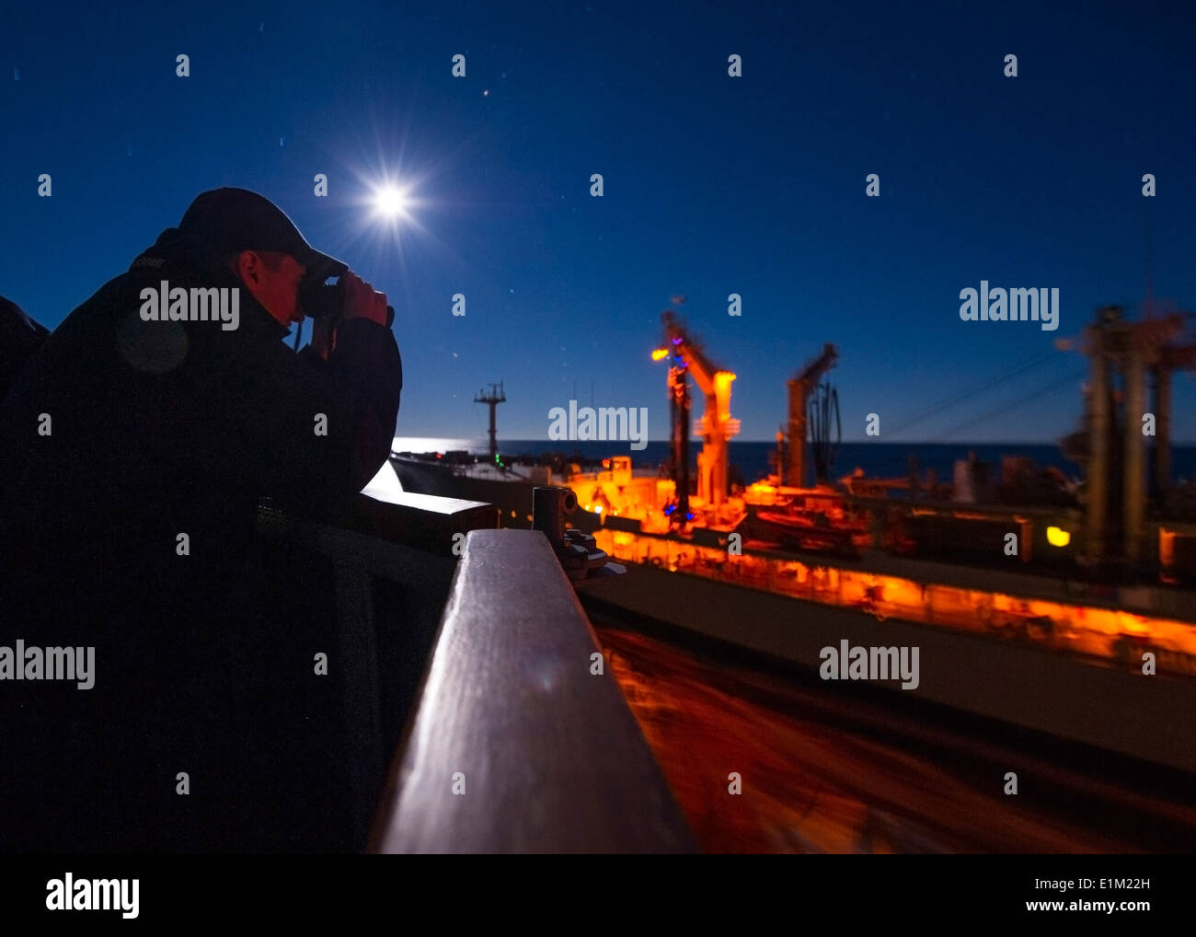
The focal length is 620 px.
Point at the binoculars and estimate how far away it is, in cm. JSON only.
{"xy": [329, 299], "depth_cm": 107.9}
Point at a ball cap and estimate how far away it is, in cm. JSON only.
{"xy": [254, 230], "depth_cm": 97.1}
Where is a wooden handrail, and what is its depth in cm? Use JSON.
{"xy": [523, 726], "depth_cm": 51.3}
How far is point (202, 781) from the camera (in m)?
0.93
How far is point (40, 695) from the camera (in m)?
0.78
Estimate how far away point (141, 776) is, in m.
0.87
